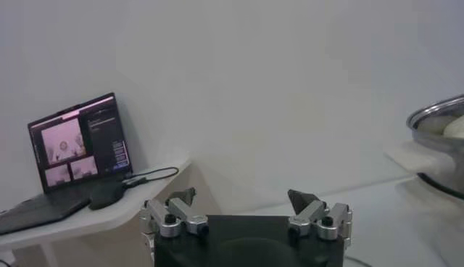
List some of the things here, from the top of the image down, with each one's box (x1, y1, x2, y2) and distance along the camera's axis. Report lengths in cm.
black laptop: [0, 93, 132, 234]; 75.3 cm
black cable: [417, 173, 464, 200]; 33.3 cm
black computer mouse: [89, 181, 127, 210]; 49.3 cm

